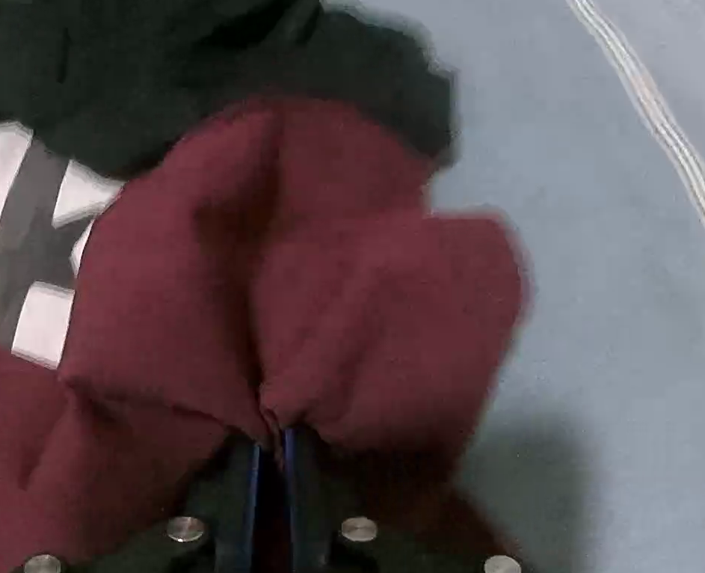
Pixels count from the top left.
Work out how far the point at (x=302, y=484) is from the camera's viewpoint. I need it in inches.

3.5 in.

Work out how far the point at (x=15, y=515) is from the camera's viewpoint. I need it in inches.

3.4 in.

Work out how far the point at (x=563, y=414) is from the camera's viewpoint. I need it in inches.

5.6 in.

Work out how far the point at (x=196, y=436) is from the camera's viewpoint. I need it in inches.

4.0 in.

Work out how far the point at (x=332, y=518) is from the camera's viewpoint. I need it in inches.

3.1 in.

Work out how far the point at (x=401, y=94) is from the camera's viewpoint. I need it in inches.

7.5 in.

